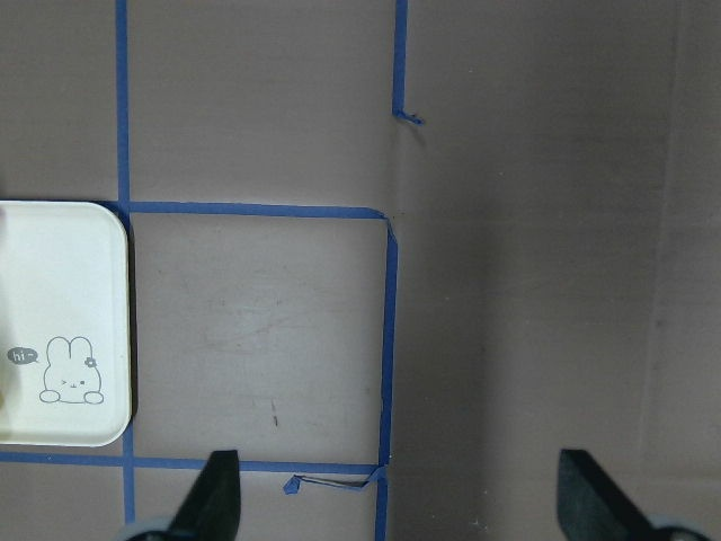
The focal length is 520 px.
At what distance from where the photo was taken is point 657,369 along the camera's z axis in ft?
1.562

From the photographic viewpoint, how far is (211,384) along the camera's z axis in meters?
0.482

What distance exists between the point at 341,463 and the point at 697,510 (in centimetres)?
34.0

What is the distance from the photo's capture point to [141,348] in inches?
18.83

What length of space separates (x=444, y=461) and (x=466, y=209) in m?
0.235

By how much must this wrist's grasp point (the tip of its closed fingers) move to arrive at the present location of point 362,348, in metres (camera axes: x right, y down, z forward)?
(-0.013, 0.012, 0.316)

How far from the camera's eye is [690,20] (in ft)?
1.455

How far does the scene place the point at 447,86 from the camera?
45.0 cm

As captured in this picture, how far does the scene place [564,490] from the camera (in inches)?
5.54

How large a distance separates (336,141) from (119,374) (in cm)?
28.9

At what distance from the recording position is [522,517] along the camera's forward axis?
49.4 centimetres

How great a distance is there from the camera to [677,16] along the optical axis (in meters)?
0.443

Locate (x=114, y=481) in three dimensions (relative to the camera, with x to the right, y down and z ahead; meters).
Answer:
(-0.235, 0.198, 0.493)

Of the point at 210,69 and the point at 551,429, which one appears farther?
the point at 551,429

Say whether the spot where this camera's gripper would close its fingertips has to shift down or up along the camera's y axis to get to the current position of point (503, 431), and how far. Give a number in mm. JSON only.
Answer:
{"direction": "down", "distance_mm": 89}

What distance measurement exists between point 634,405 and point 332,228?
0.321 meters

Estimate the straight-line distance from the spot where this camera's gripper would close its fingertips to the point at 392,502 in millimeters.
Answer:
369

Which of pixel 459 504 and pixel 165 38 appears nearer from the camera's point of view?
pixel 165 38

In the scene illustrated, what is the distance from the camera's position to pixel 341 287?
18.52 inches

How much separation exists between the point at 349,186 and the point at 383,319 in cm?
12.3

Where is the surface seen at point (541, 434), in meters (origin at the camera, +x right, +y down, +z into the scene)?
(0.165, 0.150, 0.484)

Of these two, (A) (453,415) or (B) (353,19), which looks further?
(A) (453,415)

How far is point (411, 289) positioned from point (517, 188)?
12.8cm

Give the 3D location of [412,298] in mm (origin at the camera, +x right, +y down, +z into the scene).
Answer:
(45, 23, 471)

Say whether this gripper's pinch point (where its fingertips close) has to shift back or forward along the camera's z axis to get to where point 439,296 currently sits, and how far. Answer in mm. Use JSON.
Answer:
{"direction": "forward", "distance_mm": 310}
